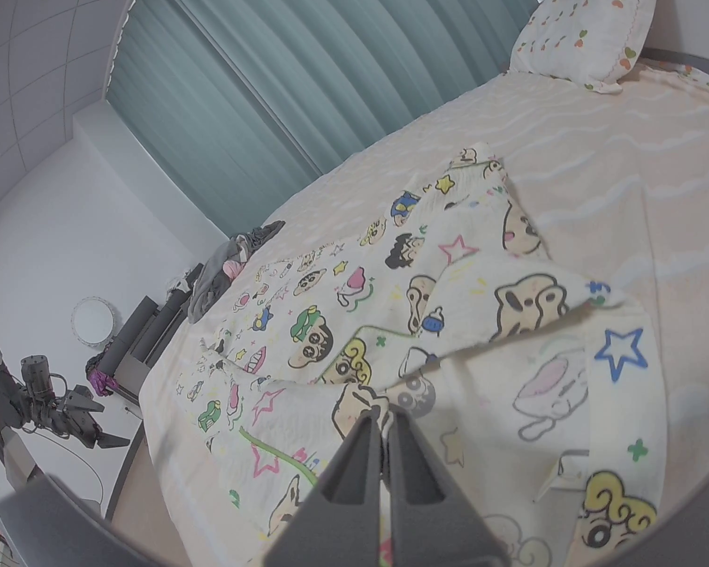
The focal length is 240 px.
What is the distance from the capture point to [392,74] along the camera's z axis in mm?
1061

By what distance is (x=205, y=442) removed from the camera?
23.8cm

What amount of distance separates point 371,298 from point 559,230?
0.544 ft

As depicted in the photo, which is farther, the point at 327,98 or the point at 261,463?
the point at 327,98

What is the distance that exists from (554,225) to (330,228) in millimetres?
395

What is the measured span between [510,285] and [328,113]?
1651 millimetres

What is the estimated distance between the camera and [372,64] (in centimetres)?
104.9

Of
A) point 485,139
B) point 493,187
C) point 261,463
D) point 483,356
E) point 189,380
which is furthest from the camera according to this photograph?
point 189,380

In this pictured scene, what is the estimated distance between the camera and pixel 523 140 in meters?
0.25

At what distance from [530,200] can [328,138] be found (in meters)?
1.61

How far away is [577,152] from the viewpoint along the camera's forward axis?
0.17m

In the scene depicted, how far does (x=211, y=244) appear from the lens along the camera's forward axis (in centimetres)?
255.1

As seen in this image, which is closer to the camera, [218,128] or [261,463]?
[261,463]

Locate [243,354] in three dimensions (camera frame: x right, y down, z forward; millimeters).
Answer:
(-160, 100, 327)

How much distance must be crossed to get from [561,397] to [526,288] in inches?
2.24

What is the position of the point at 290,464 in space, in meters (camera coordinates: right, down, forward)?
(-0.044, 0.117, 0.134)

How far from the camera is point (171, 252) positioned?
2308mm

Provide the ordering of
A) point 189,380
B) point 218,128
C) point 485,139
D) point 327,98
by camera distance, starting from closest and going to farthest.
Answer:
point 485,139
point 189,380
point 327,98
point 218,128

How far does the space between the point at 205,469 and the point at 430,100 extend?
1618 millimetres

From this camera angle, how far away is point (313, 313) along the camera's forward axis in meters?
0.28

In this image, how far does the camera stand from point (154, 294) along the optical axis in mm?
2238

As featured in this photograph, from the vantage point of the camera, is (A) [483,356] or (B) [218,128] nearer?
(A) [483,356]

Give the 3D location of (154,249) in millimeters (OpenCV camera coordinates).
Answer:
(-2135, -355, 2179)
